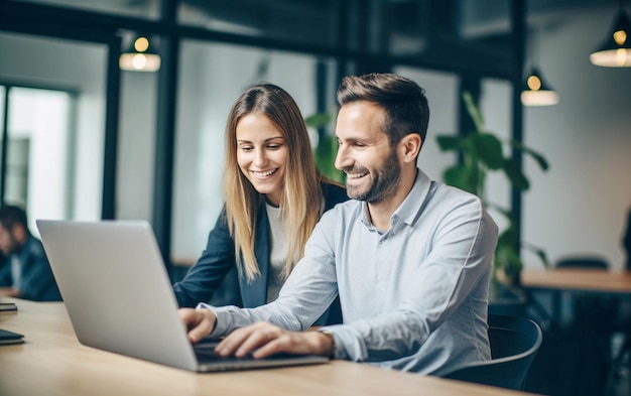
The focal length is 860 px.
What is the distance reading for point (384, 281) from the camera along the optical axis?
2.03 meters

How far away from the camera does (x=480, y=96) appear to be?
6.72 meters

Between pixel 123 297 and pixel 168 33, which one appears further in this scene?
pixel 168 33

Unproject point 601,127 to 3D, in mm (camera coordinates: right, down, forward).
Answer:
(2931, -724, 8773)

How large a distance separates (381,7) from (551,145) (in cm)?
369

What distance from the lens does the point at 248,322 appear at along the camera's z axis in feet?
6.02

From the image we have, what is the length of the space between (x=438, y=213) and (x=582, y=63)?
7.54 metres

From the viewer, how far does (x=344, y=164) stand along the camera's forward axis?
203 centimetres

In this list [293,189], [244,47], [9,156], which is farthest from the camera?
[244,47]

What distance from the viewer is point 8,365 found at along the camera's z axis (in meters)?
1.51

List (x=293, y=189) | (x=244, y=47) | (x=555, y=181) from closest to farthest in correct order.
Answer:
(x=293, y=189) < (x=244, y=47) < (x=555, y=181)

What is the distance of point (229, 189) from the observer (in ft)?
8.48

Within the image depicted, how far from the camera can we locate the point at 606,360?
5121mm

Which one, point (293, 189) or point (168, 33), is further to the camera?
point (168, 33)

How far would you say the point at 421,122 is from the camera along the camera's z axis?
6.92 ft

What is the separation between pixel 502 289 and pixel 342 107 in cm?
441

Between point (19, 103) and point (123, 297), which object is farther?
point (19, 103)

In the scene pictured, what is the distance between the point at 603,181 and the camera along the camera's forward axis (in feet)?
28.9

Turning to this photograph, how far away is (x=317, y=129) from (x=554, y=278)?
75.0 inches

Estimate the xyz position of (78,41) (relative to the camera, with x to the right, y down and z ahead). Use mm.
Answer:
(-1329, -875, 4789)

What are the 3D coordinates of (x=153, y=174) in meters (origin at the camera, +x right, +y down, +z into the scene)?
(-0.98, -0.14, 5.19)

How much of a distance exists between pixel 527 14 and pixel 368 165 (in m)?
7.51

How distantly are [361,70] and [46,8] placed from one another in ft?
7.37
